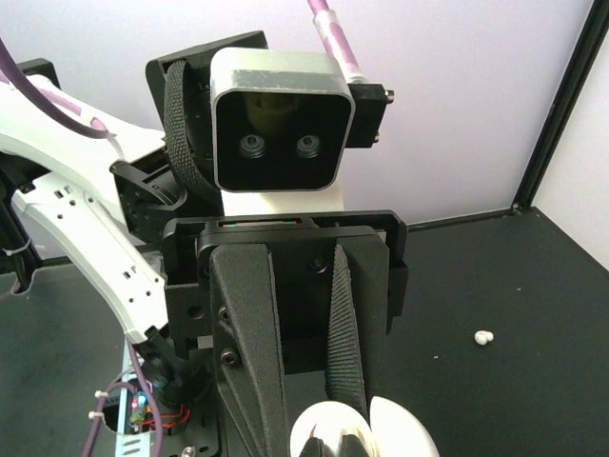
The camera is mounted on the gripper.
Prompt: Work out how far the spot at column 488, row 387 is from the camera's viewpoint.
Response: 55.8 cm

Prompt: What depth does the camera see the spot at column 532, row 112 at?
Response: 79.5 cm

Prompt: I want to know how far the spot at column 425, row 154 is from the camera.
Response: 79.2 cm

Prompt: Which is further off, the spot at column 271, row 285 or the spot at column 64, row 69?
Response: the spot at column 64, row 69

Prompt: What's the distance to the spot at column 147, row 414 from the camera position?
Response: 52.3 cm

